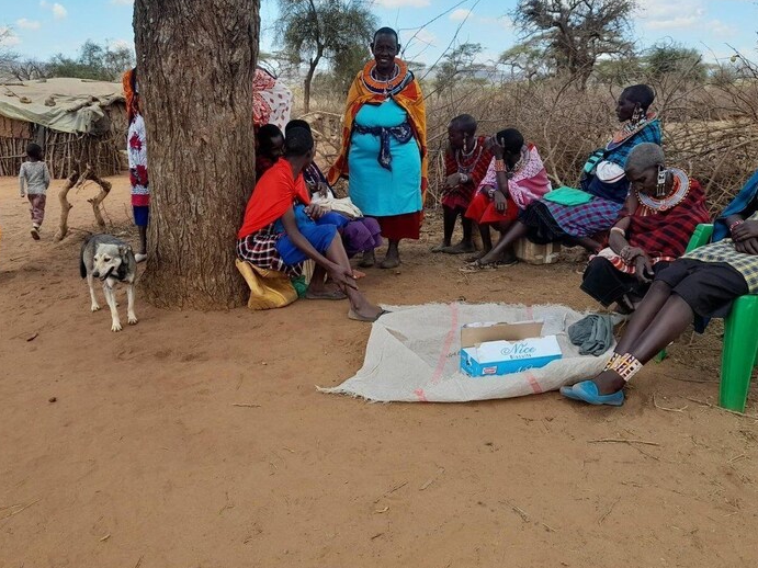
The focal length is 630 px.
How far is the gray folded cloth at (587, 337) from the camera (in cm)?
334.6
